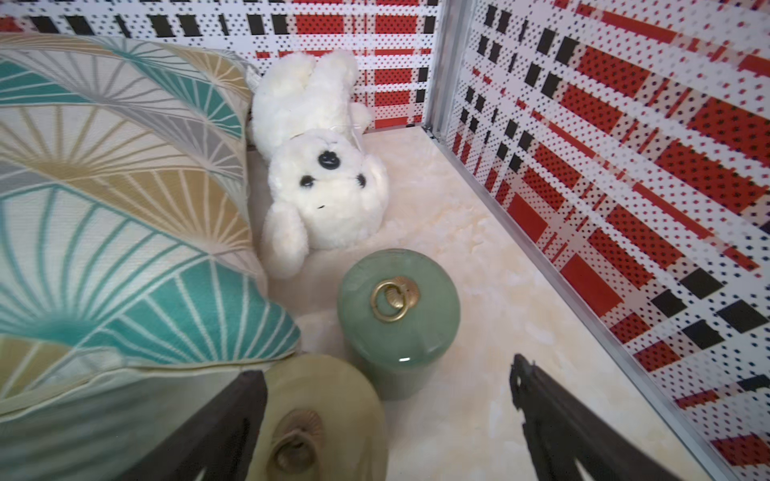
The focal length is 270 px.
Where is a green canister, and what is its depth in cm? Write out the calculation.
Location: (397, 299)
Opposite edges: (356, 264), (434, 361)
Span in the image = sqrt((434 - 356)^2 + (361 - 264)^2) = 124 px
Actual span ≈ 7.7 cm
Depth = focal length * actual span / span in the image = 270 * 7.7 / 124 = 16.8 cm
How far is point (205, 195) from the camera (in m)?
0.180
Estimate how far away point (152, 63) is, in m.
0.255
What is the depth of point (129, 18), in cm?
32.2
